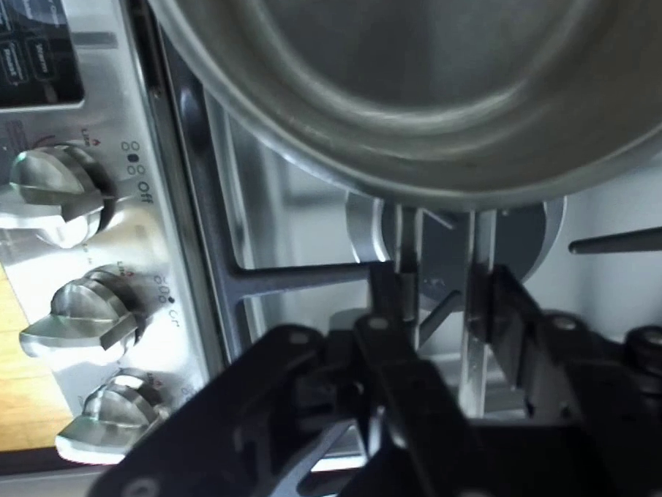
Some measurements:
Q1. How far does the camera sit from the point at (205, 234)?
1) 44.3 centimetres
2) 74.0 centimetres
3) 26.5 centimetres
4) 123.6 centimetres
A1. 3

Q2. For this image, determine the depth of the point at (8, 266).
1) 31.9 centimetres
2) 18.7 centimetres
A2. 1

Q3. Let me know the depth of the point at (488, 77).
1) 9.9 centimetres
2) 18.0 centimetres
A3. 2

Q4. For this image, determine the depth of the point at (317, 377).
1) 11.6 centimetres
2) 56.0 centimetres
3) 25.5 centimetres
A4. 1

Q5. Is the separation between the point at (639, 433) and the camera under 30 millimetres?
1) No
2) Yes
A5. 1

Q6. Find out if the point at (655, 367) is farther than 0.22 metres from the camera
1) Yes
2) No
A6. 2

